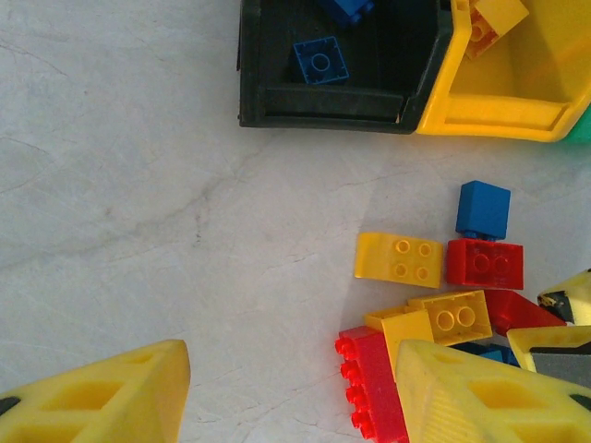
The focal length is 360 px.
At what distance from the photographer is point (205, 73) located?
0.257 metres

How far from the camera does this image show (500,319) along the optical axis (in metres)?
0.245

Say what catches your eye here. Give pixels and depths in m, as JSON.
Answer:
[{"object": "black bin", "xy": [323, 105], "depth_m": 0.228}, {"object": "yellow bin", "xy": [489, 111], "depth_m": 0.247}]

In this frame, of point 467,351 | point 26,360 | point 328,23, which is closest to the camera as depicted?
point 26,360

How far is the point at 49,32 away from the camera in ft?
0.790

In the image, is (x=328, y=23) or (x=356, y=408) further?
(x=328, y=23)

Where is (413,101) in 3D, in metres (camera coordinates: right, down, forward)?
(0.079, -0.078, 0.232)

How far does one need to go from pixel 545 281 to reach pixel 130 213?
313 mm

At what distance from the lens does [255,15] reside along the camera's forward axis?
0.186 m

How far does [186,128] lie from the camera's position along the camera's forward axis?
248 millimetres

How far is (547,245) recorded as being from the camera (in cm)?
28.9

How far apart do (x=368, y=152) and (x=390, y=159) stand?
1.7 cm

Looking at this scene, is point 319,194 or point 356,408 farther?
point 319,194

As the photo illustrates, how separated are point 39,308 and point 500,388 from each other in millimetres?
242

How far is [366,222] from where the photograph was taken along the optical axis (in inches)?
10.34

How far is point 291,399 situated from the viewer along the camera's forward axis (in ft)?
0.771

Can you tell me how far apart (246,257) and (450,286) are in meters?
0.151

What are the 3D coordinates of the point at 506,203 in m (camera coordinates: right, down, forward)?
(0.162, -0.014, 0.269)
